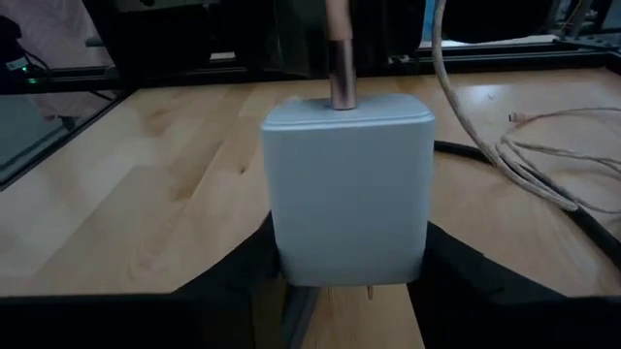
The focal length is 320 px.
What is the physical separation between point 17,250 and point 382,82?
1.419ft

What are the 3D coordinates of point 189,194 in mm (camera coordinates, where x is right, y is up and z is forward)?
(-110, -16, 278)

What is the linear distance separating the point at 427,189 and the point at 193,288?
5.5 cm

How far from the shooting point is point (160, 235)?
0.24 meters

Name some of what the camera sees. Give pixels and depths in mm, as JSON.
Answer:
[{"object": "white charger cube", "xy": [350, 194], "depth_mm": 72}]

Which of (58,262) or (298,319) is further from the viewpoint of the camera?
(58,262)

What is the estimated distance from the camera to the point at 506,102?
374mm

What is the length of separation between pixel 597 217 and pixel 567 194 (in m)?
0.03

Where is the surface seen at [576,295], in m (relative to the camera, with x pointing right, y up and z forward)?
(0.151, -0.069, 0.179)

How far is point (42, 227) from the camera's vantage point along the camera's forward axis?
25.8 centimetres

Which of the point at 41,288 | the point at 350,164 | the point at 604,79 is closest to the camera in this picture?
the point at 350,164

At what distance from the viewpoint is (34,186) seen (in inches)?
12.06

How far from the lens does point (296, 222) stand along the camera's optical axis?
0.08 metres

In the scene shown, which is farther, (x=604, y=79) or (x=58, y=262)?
(x=604, y=79)

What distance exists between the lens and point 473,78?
17.26 inches

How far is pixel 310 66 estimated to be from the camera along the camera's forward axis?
6.8 cm

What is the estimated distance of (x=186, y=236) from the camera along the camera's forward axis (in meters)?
0.24

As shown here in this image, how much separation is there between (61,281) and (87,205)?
84 millimetres
